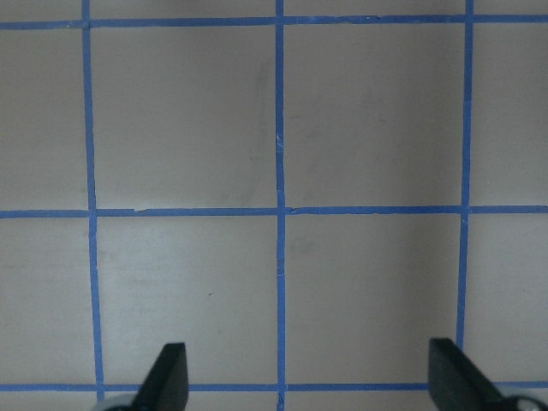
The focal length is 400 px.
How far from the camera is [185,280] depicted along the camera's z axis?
0.518 m

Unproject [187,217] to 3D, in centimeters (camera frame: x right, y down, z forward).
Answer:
(-11.8, 1.9, 51.1)

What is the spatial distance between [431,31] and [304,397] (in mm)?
502

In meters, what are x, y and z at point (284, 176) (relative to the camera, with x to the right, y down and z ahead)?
(0.007, -0.033, 0.506)

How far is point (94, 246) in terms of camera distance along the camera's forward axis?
1.686 feet

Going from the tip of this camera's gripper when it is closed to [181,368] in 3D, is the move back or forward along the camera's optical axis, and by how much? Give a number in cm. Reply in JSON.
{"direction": "back", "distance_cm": 2.2}

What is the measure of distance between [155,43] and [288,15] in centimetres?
17.0

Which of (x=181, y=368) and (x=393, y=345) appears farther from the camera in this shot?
(x=393, y=345)

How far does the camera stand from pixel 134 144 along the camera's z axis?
0.503 meters

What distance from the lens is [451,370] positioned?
12.6 cm

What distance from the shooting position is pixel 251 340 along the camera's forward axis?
524 millimetres

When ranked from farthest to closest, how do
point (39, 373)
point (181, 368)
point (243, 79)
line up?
point (39, 373) → point (243, 79) → point (181, 368)

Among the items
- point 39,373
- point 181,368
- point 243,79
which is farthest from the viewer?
point 39,373

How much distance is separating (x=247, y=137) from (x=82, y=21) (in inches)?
9.80

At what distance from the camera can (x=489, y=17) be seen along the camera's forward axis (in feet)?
1.604

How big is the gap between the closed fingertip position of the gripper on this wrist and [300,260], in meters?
0.356

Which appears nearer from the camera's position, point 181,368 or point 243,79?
point 181,368

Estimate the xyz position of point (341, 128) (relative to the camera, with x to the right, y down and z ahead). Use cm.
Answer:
(7.8, -9.4, 50.1)

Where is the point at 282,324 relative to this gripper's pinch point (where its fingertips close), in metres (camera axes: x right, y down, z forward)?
(-0.007, 0.101, 0.362)

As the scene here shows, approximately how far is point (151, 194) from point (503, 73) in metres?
0.470

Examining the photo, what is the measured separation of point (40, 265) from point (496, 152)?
60.6 cm

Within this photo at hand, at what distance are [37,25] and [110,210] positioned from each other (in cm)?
24.7

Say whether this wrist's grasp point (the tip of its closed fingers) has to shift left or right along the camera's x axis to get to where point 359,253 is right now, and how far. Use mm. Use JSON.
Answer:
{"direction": "right", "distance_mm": 93}

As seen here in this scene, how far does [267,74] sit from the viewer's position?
49.6 cm

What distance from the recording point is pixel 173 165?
0.505m

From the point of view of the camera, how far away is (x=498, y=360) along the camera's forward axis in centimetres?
52.5

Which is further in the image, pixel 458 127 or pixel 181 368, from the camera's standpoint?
pixel 458 127
